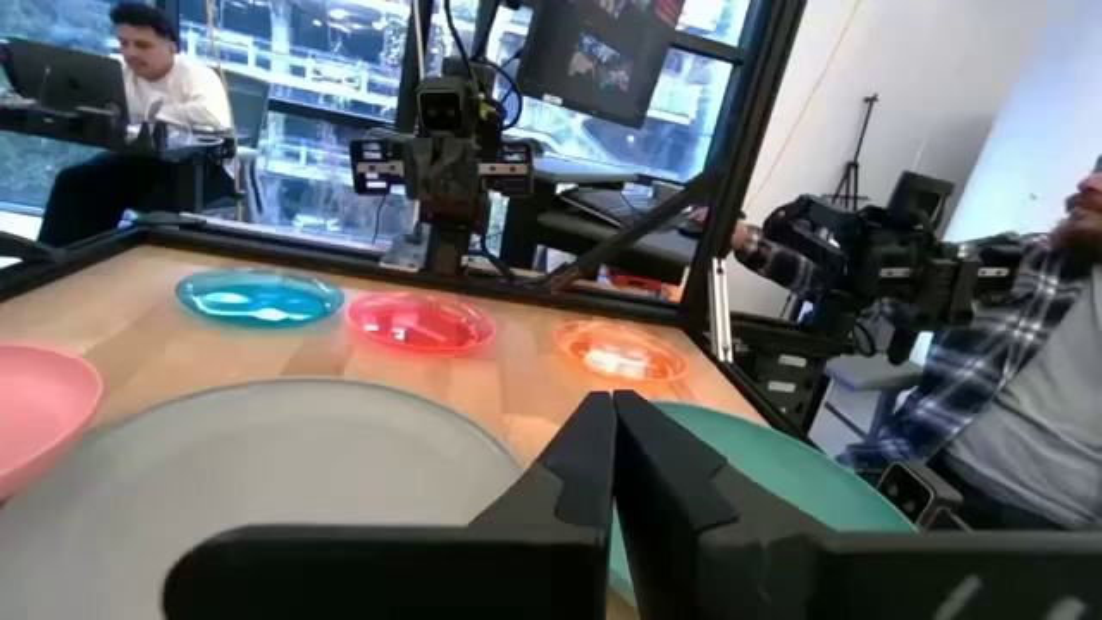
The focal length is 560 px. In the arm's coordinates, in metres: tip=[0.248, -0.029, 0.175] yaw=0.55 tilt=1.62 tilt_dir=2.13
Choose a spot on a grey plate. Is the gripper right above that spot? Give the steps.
Grey plate: at (295, 465)
Spot straight below the gripper: below the image
Offset right in the image: about -0.142 m
Offset up in the image: about 0.216 m
Image right, in the arm's axes = (cos(yaw), sin(yaw)) = (cos(0.55), sin(0.55)) = (0.853, 0.523)
Image up, in the arm's axes = (-sin(yaw), cos(yaw)) = (-0.523, 0.853)
Move = offset right * image right + offset up * image up = -0.142 * (0.853, 0.523) + 0.216 * (-0.523, 0.853) = (-0.234, 0.110) m
New position = tip + move = (0.248, -0.029) + (-0.234, 0.110) = (0.014, 0.081) m
Length of the move = sqrt((-0.234)^2 + 0.110^2) = 0.259 m
Lined up (within 0.02 m)? 0.259 >= 0.02, so no
